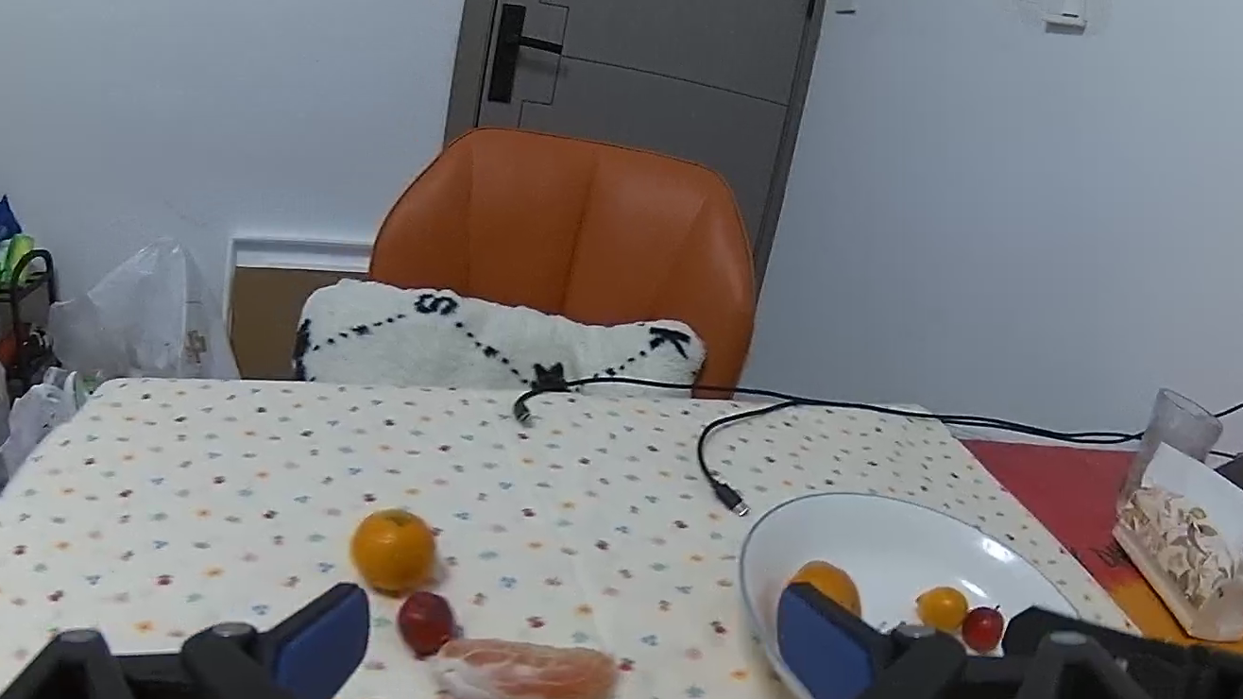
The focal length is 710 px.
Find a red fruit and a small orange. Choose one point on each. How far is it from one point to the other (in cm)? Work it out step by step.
Red fruit: pixel (424, 619), depth ~ 27.4 cm
Small orange: pixel (393, 546), depth ~ 29.6 cm
Gap in the image plane ~ 3.2 cm
Depth gap = 29.6 - 27.4 = 2.2 cm
Total distance = sqrt(gap in the image plane**2 + depth gap**2) = sqrt(3.2**2 + 2.2**2) = 3.9 cm
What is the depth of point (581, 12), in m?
1.41
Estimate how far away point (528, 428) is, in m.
0.47
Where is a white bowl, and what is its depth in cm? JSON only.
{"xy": [902, 551], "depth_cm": 37.0}
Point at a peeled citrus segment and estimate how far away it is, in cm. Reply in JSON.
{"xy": [529, 678], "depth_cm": 25.3}
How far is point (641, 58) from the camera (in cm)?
149.5
